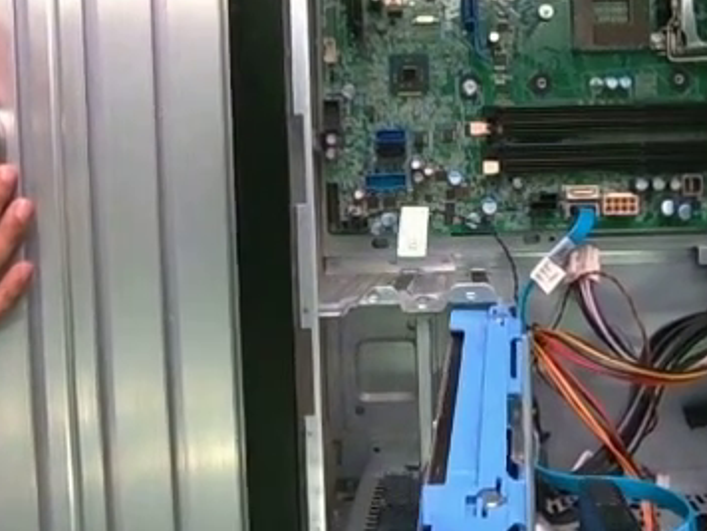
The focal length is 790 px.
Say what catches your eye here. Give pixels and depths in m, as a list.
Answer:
- ribbed table (116, 122): 0.465 m

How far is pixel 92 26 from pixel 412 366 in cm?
26.8

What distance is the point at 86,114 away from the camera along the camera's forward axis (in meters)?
0.467

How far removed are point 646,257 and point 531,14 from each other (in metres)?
0.149

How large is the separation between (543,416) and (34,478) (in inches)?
11.75

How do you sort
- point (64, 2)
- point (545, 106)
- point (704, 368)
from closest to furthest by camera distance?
point (704, 368) → point (545, 106) → point (64, 2)

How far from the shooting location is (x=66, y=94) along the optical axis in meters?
0.467

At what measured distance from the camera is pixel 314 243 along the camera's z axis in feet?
0.946

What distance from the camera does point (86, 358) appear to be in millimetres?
481

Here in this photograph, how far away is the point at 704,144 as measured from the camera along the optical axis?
0.401 meters

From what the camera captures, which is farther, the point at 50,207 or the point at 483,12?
the point at 50,207

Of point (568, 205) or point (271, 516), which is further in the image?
point (568, 205)

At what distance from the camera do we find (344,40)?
426 mm

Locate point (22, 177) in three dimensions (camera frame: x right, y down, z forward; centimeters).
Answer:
(-18.9, -5.1, 47.5)

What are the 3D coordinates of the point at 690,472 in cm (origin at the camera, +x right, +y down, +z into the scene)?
(19.4, 12.0, 44.1)

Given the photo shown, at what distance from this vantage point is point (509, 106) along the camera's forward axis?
417 mm

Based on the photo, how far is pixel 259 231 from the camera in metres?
0.282

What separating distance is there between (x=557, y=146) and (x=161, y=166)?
225mm
